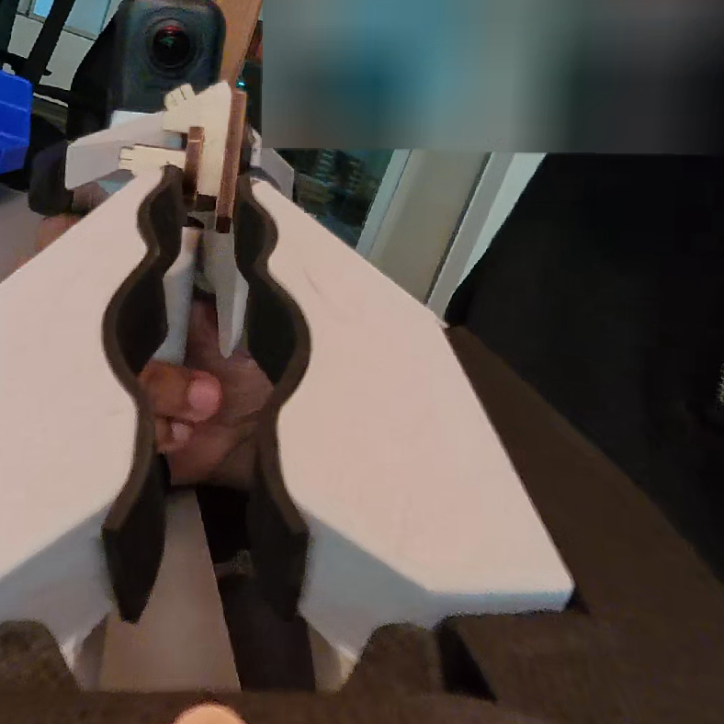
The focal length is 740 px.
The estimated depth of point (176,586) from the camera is 25.4 centimeters.
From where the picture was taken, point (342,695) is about 6.2 centimeters away.
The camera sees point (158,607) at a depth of 24.3 centimeters.
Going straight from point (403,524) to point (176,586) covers 20.1 centimeters.
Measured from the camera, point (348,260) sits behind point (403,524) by 3.2 centimeters.
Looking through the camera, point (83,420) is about 7.8 centimeters away.
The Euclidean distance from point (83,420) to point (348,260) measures 4.6 centimeters.
